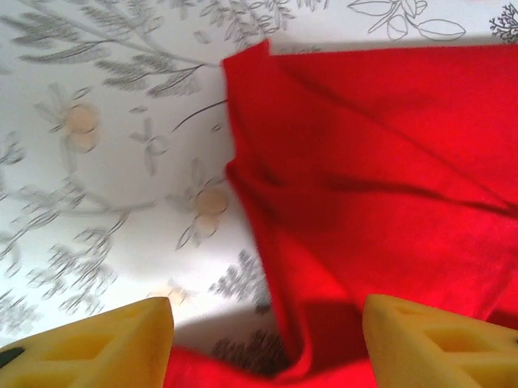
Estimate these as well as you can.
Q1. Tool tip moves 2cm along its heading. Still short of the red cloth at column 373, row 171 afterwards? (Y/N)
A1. Y.

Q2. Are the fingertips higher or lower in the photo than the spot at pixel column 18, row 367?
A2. Higher.

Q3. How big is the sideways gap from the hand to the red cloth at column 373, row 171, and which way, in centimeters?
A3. 4.3cm right.

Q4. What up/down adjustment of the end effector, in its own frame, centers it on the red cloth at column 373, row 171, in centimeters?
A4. 2.5cm up.

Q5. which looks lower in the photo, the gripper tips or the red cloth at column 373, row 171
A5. The gripper tips.

